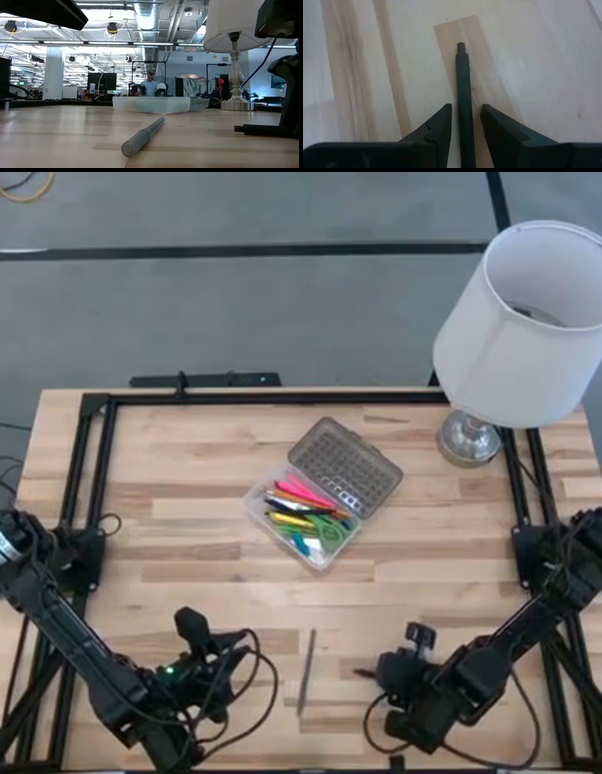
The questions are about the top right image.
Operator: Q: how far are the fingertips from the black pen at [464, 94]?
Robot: I'd put it at 1.9 cm.
